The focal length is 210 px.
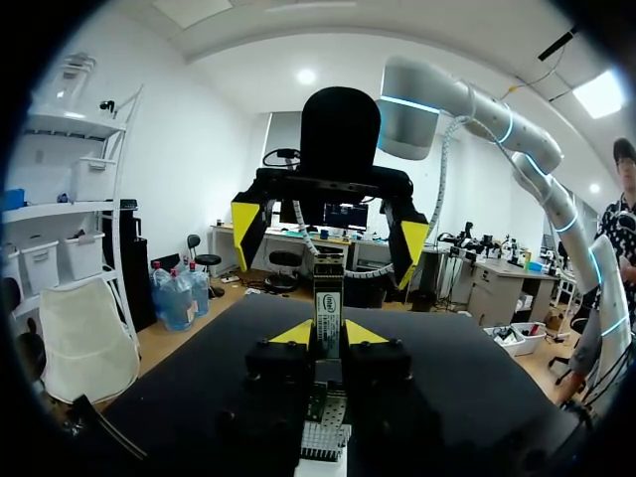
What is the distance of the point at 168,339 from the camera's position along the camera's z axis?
1.140 meters

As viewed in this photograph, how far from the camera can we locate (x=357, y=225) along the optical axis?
272.8 cm

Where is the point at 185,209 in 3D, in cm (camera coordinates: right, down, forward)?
(-162.5, -38.6, 196.6)

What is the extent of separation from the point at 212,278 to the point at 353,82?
3063mm

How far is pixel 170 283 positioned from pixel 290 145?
2.543 metres

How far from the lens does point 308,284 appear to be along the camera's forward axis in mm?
2793

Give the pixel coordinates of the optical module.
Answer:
(329, 297)

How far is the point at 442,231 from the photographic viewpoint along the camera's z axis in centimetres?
265.8

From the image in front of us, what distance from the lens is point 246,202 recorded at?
0.123 metres

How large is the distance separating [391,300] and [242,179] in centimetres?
286.6

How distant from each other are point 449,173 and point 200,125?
3.404 meters

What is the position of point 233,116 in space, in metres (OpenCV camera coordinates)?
(-1.360, -1.814, 2.382)

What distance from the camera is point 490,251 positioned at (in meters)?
1.639

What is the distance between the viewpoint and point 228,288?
2367mm

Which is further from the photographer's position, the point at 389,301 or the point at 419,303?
the point at 389,301

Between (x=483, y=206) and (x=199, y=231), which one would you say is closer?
(x=199, y=231)

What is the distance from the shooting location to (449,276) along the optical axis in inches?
89.71

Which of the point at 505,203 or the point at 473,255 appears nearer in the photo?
the point at 473,255
